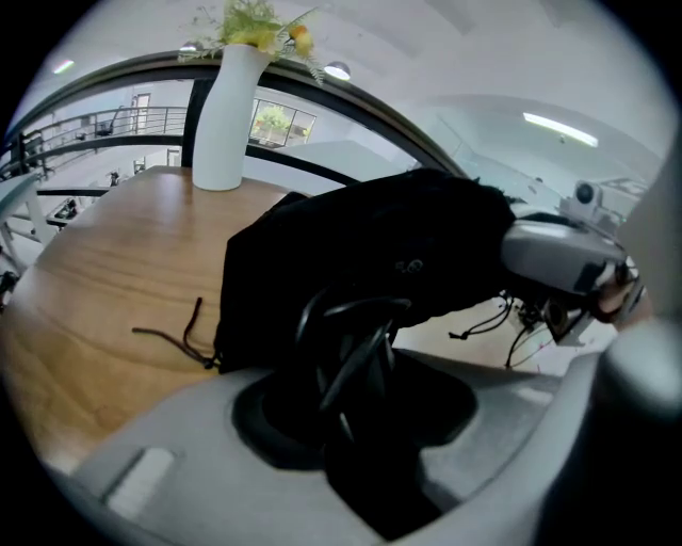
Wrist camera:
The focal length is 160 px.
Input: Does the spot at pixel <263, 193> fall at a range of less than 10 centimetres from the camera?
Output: no
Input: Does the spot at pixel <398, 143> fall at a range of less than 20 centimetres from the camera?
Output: no
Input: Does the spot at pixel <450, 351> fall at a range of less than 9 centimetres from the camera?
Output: no
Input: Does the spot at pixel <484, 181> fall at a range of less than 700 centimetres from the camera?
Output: yes
